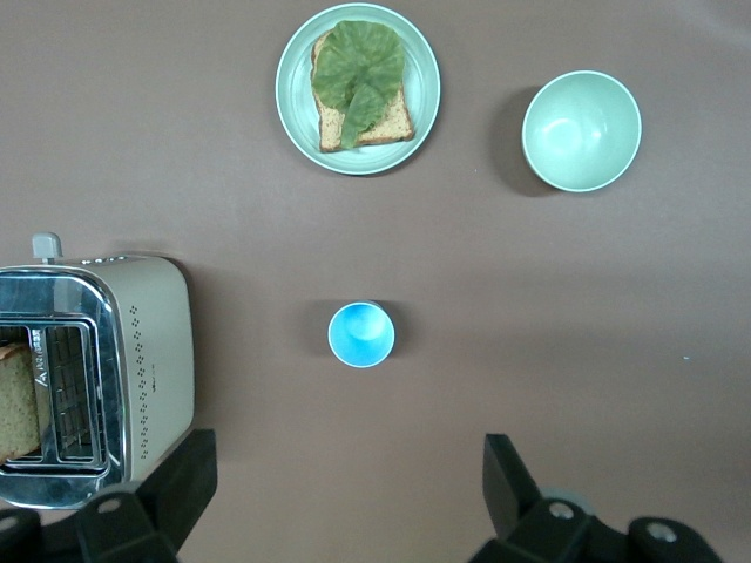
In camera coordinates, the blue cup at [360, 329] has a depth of 0.599 meters.
